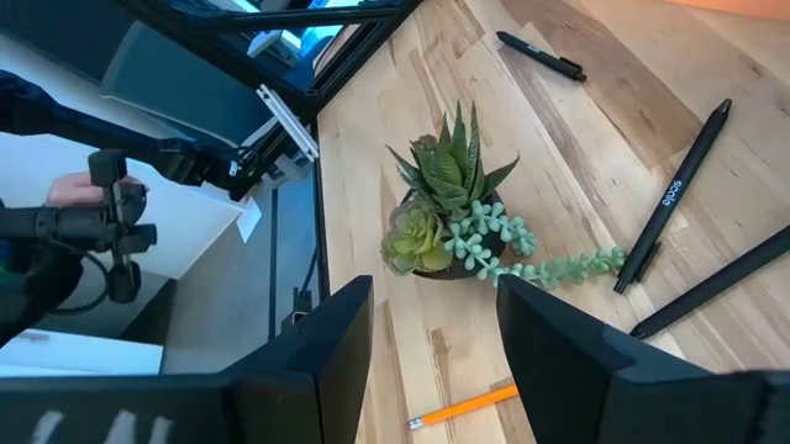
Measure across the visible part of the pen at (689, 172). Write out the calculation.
Actual size: about 14.5 cm
Edge pixels: (620, 292), (731, 100)
Apparent size = sqrt((731 - 620)^2 + (292 - 100)^2) = 222 px
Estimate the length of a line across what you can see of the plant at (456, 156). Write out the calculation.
Actual size: about 6.0 cm
Edge pixels: (415, 190), (479, 138)
Apparent size = sqrt((479 - 415)^2 + (190 - 138)^2) = 82 px
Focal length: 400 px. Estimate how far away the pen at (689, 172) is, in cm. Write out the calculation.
Depth = focal length * actual size / apparent size = 400 * 14.5 / 222 = 26.1 cm
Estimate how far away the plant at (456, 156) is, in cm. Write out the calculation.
Depth = focal length * actual size / apparent size = 400 * 6.0 / 82 = 29.3 cm
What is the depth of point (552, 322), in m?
0.076
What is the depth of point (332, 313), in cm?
7.9
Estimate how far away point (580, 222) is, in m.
0.305
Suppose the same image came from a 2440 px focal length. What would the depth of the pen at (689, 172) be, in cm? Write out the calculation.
Depth = focal length * actual size / apparent size = 2440 * 14.5 / 222 = 159.4 cm
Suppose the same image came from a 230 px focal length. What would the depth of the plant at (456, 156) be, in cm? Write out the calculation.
Depth = focal length * actual size / apparent size = 230 * 6.0 / 82 = 16.8 cm
